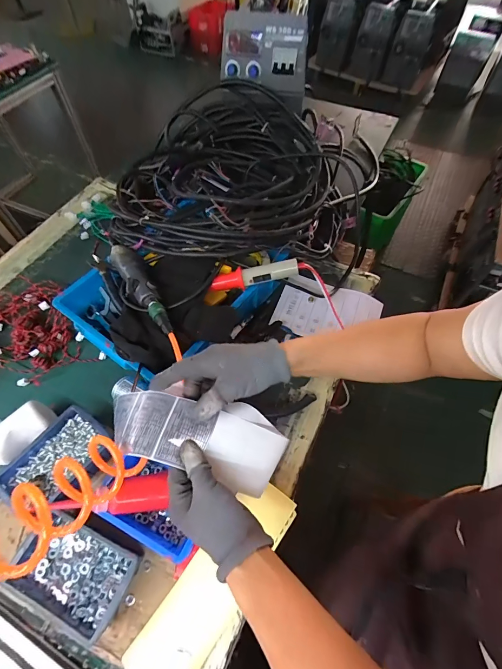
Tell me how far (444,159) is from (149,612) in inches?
111.96

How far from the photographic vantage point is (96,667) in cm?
37.6

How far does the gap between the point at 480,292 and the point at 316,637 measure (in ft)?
5.001

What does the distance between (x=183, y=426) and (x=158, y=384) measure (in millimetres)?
60

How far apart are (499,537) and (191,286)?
503 mm

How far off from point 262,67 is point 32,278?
70.1 centimetres

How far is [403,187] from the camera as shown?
157.9 cm

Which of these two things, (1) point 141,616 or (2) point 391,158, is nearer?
(1) point 141,616

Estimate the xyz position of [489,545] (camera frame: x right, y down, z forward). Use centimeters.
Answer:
(16.8, 15.0, 22.6)

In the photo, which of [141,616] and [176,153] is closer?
[141,616]

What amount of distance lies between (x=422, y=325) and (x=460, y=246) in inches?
63.67

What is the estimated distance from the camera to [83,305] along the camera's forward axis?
60.6 cm

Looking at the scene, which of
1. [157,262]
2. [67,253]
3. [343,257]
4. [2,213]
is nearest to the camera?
[157,262]

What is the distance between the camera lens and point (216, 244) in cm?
57.5

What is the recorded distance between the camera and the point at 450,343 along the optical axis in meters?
0.377

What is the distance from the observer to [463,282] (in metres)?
1.508

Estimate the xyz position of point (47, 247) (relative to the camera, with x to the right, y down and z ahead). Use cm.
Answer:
(-47.9, -20.3, 75.3)

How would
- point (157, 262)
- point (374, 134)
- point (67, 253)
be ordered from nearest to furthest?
1. point (157, 262)
2. point (67, 253)
3. point (374, 134)

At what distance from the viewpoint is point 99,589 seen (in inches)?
15.42

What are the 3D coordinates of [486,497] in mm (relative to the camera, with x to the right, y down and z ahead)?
(175, 122, 239)

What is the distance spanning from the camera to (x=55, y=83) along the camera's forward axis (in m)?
1.449

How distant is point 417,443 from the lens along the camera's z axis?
50.93 inches

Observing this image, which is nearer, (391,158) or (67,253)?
(67,253)
